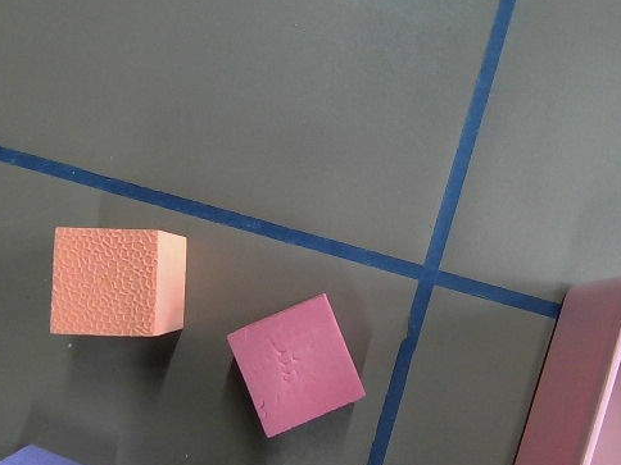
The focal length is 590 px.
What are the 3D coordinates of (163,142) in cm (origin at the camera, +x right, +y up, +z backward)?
(-9.8, 6.0, -39.8)

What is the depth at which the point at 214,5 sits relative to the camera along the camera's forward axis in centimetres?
40.3

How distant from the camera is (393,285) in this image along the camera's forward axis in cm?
38.5

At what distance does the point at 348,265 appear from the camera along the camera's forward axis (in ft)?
1.270

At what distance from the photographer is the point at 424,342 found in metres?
0.382

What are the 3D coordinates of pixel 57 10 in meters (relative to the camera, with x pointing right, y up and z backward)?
(-0.171, 0.149, -0.408)

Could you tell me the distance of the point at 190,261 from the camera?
39.2 cm

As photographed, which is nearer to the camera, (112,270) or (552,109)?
(112,270)

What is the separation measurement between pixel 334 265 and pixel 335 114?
10.0cm

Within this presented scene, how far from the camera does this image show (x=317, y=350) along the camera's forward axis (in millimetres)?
328

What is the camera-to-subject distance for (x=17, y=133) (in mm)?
403

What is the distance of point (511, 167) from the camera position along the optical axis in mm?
387

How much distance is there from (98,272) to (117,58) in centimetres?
15.6

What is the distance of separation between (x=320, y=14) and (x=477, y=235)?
0.179 m

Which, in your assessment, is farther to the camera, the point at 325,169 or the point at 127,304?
the point at 325,169

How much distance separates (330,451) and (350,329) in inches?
3.15

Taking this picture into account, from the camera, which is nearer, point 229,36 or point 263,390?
point 263,390

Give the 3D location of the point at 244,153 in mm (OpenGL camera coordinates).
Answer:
(-44, 52, -395)

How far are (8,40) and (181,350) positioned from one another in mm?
240

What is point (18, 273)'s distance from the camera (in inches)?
15.62

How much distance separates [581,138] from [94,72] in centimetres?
32.5
